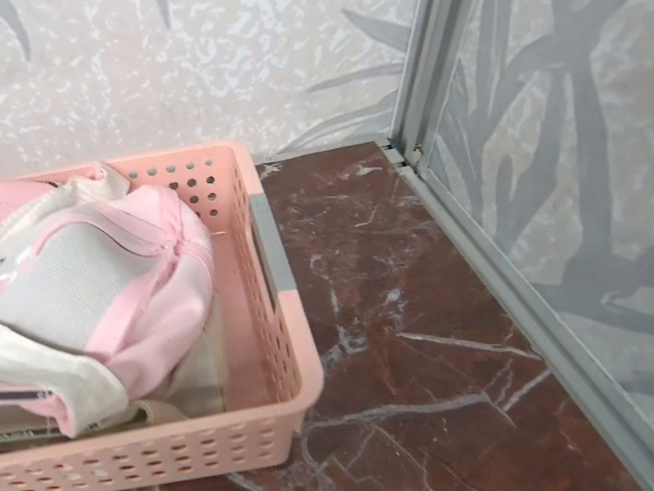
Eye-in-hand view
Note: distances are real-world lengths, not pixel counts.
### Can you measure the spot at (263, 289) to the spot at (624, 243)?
0.242m

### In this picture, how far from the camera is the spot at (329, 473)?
0.282m

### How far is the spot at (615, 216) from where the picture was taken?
0.385m

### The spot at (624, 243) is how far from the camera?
0.384m

